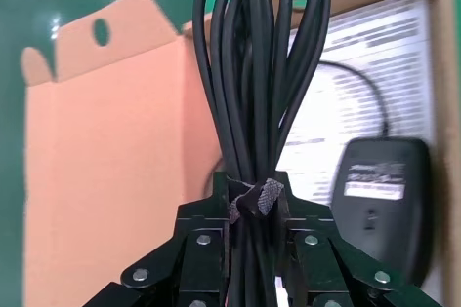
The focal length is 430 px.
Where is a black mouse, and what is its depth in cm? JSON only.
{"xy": [383, 205], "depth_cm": 22.6}
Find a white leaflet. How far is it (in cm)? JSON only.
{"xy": [391, 48], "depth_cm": 24.8}
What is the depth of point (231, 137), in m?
0.151
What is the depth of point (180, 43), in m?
0.301
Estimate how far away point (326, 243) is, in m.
0.119
